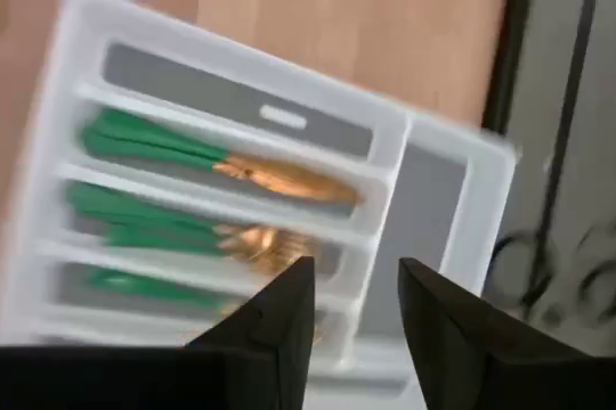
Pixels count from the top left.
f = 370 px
Q: Sideways and up-down adjustment to point the claw at the teal handle at [107, 279]?
A. 18 cm to the left; 10 cm up
B. 18 cm to the left; 10 cm down
C. 18 cm to the right; 10 cm down
D. 18 cm to the right; 10 cm up
A: B
Q: If the hand keeps moving straight where it points, how far until the fingertips are level with the teal handle at [107, 279]?
A. 16 cm
B. 11 cm
C. 33 cm
D. 23 cm
A: A
